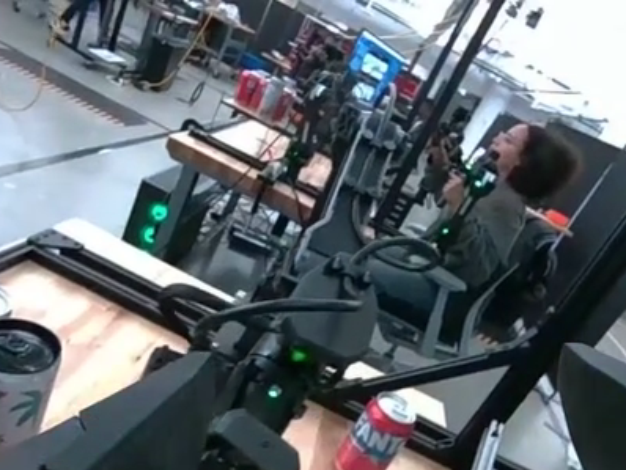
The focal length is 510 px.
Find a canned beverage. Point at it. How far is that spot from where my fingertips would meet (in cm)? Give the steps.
Where the fingertips would meet: pixel (375, 376), depth ≈ 11.0 cm
Canned beverage: pixel (376, 439), depth ≈ 61.8 cm
Forward = object depth - fingertip depth = 61.8 - 11.0 = 50.8 cm
Right of the fingertips ≈ 4.8 cm
Down from the fingertips ≈ 16.6 cm
Straight-line distance = √(forward² + right² + down²) = √(50.8² + 4.8² + 16.6²) = 53.7 cm
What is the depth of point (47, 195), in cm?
278.4
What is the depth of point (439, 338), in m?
2.022
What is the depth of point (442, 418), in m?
0.888
